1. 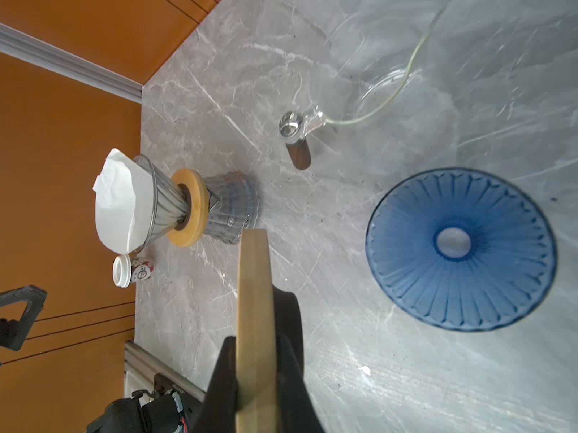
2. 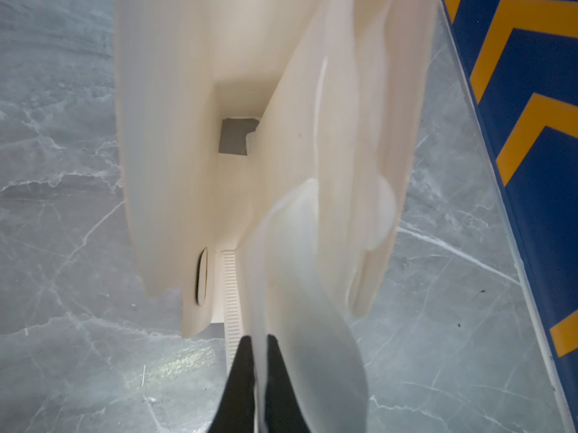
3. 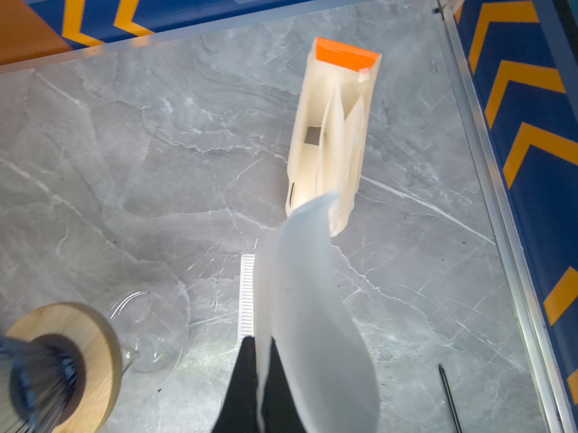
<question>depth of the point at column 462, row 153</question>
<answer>roughly 32.4 cm</answer>
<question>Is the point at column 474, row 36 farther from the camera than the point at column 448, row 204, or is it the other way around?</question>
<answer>the point at column 474, row 36</answer>
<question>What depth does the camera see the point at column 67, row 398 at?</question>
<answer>roughly 16.1 cm</answer>
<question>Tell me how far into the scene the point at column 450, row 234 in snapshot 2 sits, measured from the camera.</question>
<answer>roughly 19.9 cm</answer>
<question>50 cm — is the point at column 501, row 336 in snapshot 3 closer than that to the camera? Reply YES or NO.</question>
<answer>YES</answer>
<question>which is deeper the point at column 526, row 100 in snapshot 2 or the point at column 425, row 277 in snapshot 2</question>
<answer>the point at column 526, row 100 in snapshot 2</answer>
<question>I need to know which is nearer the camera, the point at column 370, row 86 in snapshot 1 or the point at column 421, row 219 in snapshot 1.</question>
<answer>the point at column 421, row 219 in snapshot 1</answer>
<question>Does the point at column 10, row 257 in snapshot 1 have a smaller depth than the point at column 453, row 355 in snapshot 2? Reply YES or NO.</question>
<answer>NO</answer>
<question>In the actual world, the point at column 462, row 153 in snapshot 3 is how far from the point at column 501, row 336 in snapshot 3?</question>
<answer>roughly 19.9 cm</answer>
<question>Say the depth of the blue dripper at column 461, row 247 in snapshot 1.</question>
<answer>roughly 22.4 cm</answer>
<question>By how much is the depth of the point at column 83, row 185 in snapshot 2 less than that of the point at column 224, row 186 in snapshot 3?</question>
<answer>17.3 cm</answer>
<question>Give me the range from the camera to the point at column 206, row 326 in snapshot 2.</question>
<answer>roughly 14.9 cm</answer>
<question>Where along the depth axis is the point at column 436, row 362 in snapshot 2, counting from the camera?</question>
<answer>roughly 19.1 cm</answer>
